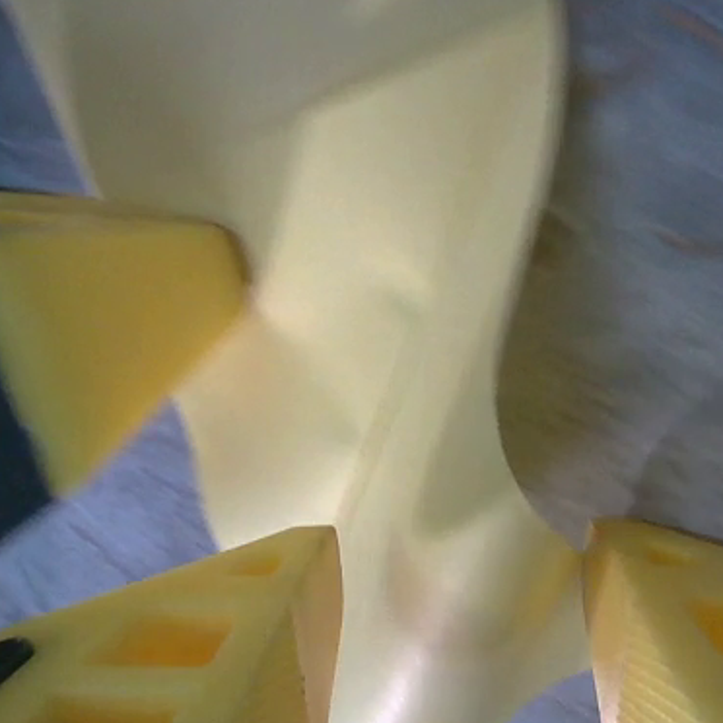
### How close are the fingertips to the paper at pixel [358, 154], distance-wise in cm?
5.2cm

